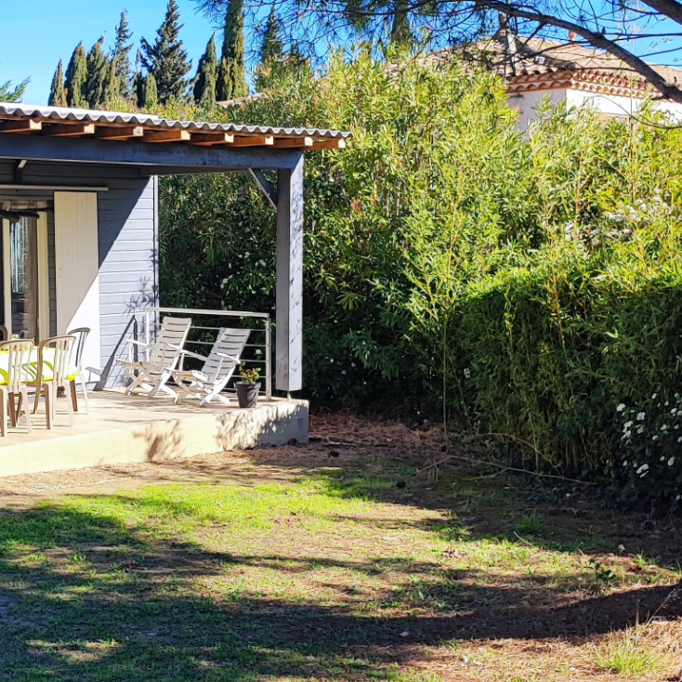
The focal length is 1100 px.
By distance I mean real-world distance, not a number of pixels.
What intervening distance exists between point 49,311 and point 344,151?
3587 mm

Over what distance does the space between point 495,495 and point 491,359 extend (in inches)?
48.7

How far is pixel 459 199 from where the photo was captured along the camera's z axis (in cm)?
1080

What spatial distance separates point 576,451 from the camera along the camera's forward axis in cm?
830

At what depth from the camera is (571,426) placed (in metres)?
8.05

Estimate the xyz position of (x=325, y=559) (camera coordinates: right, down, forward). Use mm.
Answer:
(-88, 1261, 6305)

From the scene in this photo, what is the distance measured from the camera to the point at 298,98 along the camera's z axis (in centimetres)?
1313

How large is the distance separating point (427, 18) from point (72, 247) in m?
6.71

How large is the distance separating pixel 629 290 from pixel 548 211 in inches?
101

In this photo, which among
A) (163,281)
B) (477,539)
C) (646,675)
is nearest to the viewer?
(646,675)

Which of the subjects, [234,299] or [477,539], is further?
[234,299]

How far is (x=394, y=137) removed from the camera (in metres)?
11.9

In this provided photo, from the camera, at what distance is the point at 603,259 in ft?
26.4

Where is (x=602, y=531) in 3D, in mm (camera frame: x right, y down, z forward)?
(1692, 1236, 7109)

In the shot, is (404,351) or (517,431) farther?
(404,351)

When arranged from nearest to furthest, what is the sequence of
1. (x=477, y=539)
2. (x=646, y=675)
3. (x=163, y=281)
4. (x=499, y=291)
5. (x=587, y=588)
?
(x=646, y=675)
(x=587, y=588)
(x=477, y=539)
(x=499, y=291)
(x=163, y=281)

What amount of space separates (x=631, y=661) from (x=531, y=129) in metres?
8.11

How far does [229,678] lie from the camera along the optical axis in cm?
438

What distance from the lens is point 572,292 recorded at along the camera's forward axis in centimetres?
819

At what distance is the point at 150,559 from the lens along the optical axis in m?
6.18

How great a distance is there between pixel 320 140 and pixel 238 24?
467 cm

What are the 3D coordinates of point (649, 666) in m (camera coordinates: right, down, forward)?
(1.29, 1.36, 4.60)

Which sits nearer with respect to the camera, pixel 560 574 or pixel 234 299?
pixel 560 574
